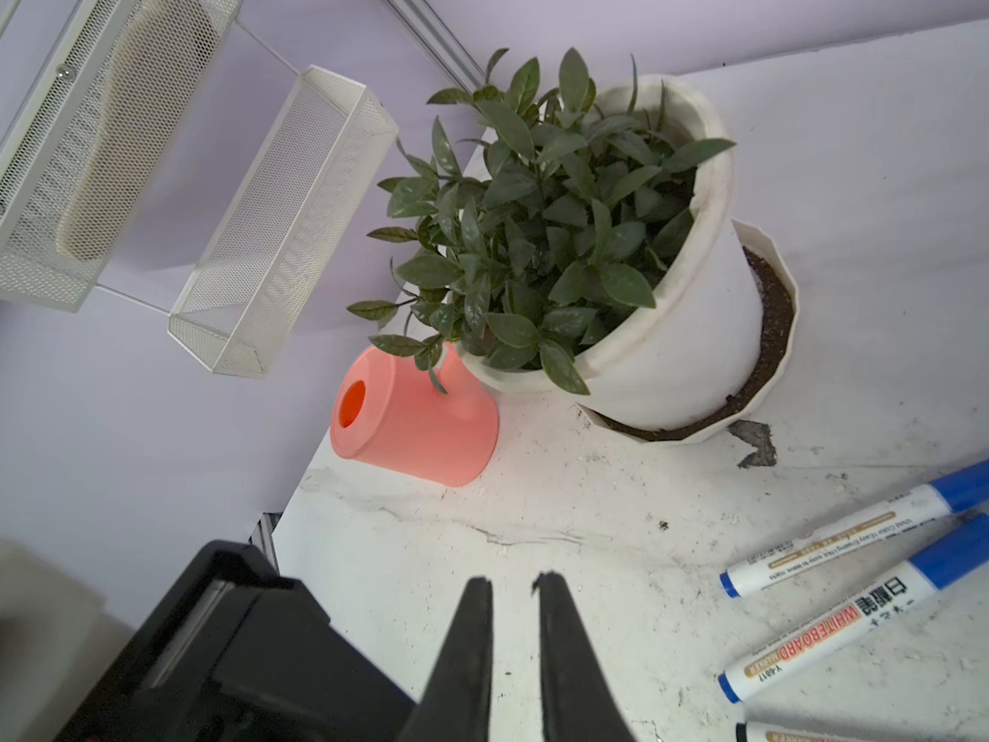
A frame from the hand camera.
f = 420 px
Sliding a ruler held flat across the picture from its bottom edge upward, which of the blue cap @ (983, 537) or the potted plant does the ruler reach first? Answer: The blue cap.
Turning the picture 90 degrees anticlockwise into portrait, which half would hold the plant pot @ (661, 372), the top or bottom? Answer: Top.
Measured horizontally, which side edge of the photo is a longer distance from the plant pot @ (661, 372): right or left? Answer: Left.
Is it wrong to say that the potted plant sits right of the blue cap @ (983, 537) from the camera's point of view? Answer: Yes.
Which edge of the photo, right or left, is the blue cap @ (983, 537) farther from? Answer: Left.
